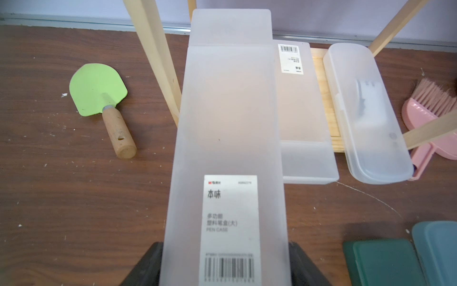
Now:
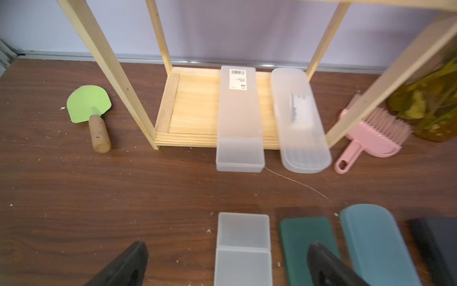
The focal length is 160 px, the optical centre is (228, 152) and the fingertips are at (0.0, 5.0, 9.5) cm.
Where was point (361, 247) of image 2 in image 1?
out of view
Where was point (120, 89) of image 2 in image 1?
[166, 81]
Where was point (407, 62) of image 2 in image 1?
out of view
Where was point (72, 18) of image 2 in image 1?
out of view
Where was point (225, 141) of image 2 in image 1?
[287, 146]
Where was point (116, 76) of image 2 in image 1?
[164, 62]
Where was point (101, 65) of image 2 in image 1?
[149, 46]
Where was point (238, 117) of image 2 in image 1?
[298, 112]
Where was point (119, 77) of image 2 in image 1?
[166, 63]
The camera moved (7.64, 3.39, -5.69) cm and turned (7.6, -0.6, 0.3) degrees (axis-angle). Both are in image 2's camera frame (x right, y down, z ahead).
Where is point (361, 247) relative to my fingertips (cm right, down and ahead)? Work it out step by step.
In image 1: out of view, so can't triangulate
Depth by eye ≈ 22.8 cm
Right of the camera ≈ 19.0 cm
Down from the camera ≈ 12.6 cm
Offset = (right, down, depth) − fingertips = (19.0, 12.6, 22.8) − (0.0, 5.0, 9.5) = (19.0, 7.6, 13.3) cm
Would the fingertips close on that exact spot? no
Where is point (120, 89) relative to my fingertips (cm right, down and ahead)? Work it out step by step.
In image 1: (166, 81)
Lens distortion: small
With the camera's turn undone = (166, 81) rotated by (-7.6, 0.6, -0.3) degrees = (171, 106)
Parallax in x = 171 − 120 = 51 px
Pixels from centre = 171 − 228 = -57 px
Depth = (focal length × move right − pixels from centre × move ahead) ÷ parallax = (160 × 7.64 − (-57) × (-5.69)) ÷ 51 = (1222.4 − 324.33) ÷ 51 = 898.07 ÷ 51 = 17.6 cm
Right of the camera ≈ -11.9 cm
Down from the camera ≈ -6.4 cm
Offset = (right, down, depth) − fingertips = (-11.9, -6.4, 17.6) − (0.0, 5.0, 9.5) = (-11.9, -11.4, 8.1) cm
Would the fingertips close on that exact spot? no
